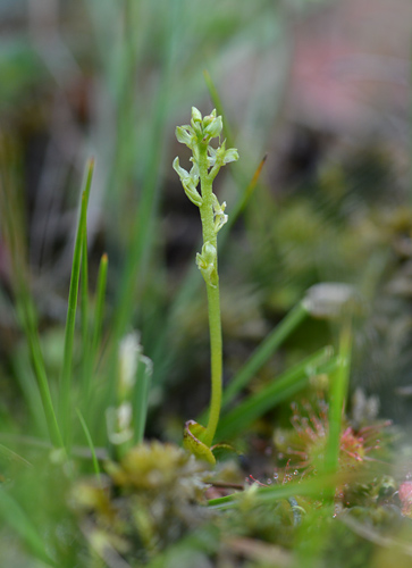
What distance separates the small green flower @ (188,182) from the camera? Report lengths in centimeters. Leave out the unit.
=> 13.9
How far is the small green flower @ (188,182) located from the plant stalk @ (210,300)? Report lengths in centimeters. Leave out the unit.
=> 2.1
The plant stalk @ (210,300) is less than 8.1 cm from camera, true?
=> No.
